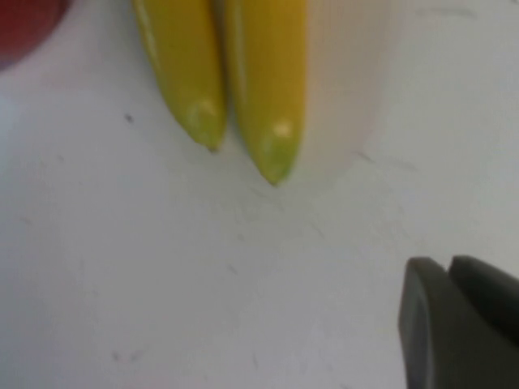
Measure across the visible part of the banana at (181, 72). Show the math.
True size ≈ 2.9 cm
Edge pixels: (157, 78), (220, 65)
Size in the image = √((220 − 157)² + (78 − 65)²) = 64 px
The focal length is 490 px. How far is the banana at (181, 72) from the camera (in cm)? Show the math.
Distance = focal length × true size ÷ size in the image = 490 × 2.9 ÷ 64 = 22.2 cm
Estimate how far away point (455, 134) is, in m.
0.224
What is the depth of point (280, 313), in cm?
25.4
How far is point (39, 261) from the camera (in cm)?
28.4
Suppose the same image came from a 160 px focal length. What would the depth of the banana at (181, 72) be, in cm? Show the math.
Distance = focal length × true size ÷ size in the image = 160 × 2.9 ÷ 64 = 7.2 cm
